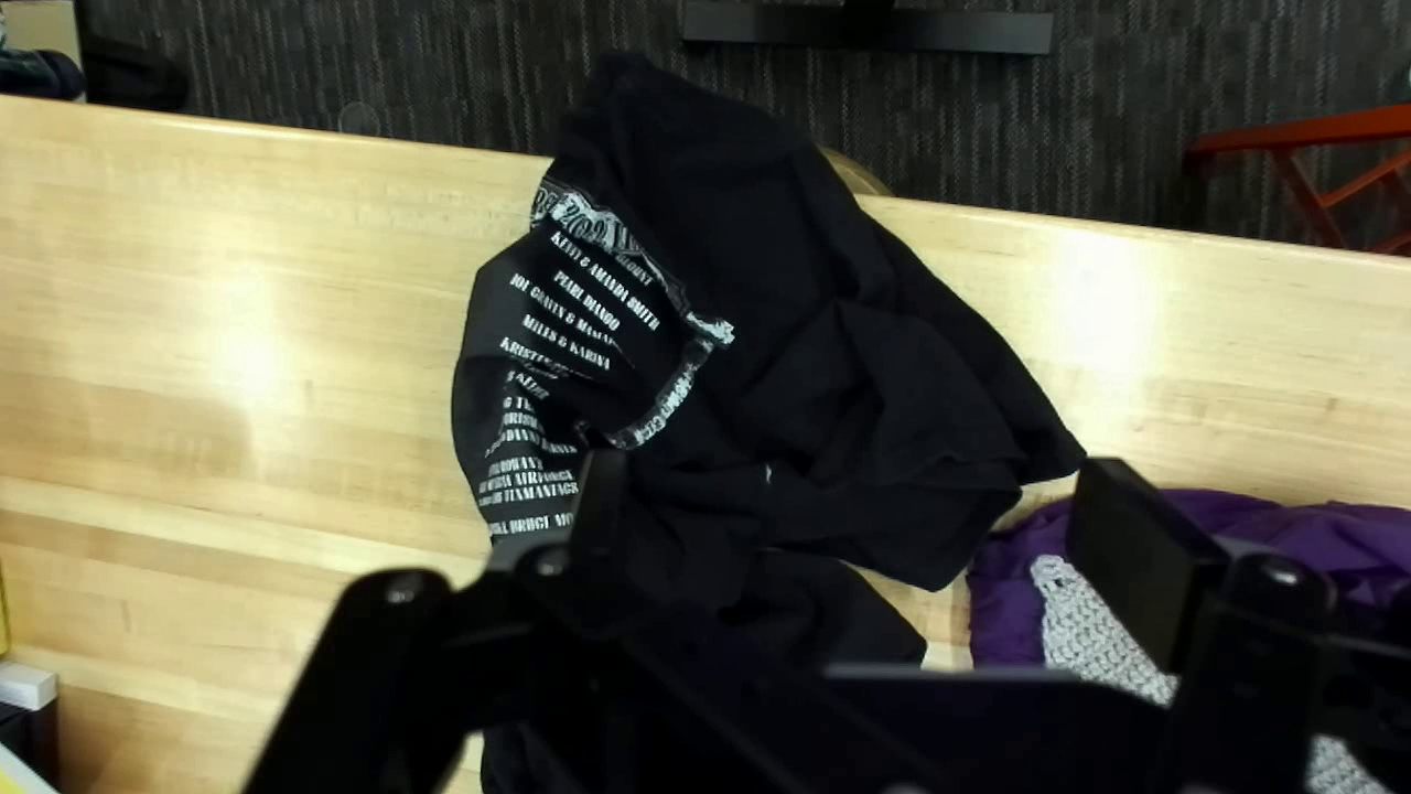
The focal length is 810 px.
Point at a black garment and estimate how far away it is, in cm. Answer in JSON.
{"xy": [712, 326], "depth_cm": 42.5}
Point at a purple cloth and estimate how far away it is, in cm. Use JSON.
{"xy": [1349, 538], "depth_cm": 40.7}
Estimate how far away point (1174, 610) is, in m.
0.128
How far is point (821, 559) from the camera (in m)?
0.478
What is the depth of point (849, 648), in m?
0.457
